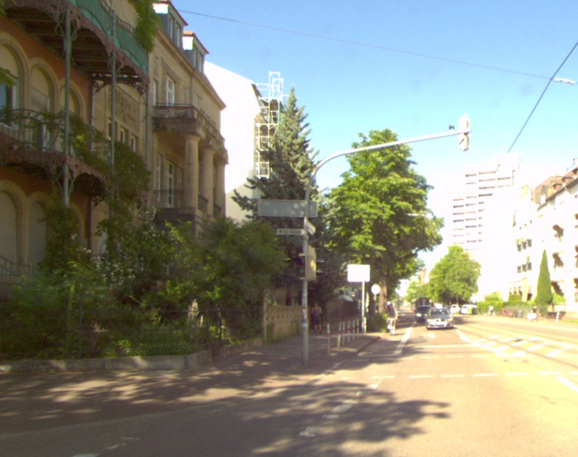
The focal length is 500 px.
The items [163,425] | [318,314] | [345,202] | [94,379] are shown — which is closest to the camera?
[163,425]

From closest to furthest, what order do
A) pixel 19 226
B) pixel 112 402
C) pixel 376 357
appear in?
pixel 112 402, pixel 376 357, pixel 19 226

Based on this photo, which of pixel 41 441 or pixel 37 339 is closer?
pixel 41 441

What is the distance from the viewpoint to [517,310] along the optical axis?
5416 centimetres

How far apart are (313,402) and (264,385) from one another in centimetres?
210

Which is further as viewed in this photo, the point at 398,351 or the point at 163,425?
the point at 398,351

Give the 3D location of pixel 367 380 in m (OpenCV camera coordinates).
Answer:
(1.76, 3.36, 10.92)

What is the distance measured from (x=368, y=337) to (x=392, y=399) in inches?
640

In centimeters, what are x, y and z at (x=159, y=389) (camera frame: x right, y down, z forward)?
(-230, 310, 1029)

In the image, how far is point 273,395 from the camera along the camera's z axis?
9.62m

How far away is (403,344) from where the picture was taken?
68.5ft

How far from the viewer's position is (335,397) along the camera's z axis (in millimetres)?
9026

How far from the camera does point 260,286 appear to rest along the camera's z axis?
17.4 meters

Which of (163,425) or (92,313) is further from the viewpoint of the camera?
(92,313)

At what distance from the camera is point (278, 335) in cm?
2040

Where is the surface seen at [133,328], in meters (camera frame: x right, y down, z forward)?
(-3.74, 2.65, 14.34)

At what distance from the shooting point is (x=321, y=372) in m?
12.6

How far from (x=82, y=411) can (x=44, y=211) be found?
7852 millimetres

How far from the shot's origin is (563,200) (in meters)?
56.1

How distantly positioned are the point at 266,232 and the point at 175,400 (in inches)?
523

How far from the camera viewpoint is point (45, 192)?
1810 centimetres

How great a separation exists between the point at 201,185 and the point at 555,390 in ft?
69.1

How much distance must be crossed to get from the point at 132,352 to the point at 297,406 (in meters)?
5.00
